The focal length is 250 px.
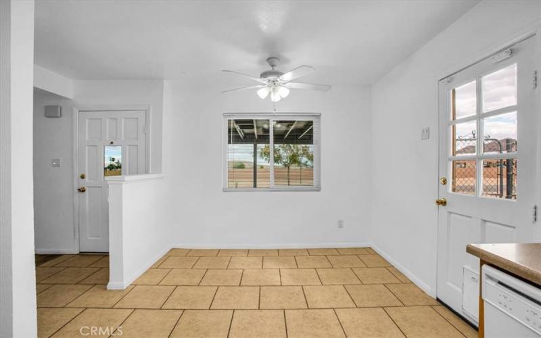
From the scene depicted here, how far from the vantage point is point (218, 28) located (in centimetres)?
224

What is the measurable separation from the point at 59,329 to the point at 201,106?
114 inches

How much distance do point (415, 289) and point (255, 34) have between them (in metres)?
2.93

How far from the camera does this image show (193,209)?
3797 mm

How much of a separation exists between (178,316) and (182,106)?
2.78 metres

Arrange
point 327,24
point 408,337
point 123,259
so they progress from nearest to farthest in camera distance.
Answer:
point 408,337
point 327,24
point 123,259

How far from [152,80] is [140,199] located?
1.74 m

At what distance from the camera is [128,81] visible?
3590 millimetres

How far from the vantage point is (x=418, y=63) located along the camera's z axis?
2.65 metres

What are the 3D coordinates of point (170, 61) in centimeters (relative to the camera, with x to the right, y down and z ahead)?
(-116, -126, 296)

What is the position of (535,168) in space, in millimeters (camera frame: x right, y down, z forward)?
(1568, -2, 1504)

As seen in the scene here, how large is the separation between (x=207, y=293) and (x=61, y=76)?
11.3 feet

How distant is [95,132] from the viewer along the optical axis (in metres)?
3.63

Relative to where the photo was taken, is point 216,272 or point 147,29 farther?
point 216,272

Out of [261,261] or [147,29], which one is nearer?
[147,29]

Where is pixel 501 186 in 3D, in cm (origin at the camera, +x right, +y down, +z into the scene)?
(159, 12, 175)

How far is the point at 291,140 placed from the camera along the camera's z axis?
156 inches

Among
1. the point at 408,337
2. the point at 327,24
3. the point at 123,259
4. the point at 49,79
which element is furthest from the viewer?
the point at 49,79

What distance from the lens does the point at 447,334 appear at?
1.86 metres

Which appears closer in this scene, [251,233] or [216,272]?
[216,272]

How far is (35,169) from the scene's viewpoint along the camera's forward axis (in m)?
3.63

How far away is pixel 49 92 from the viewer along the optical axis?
10.7 ft

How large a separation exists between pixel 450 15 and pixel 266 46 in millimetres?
1562
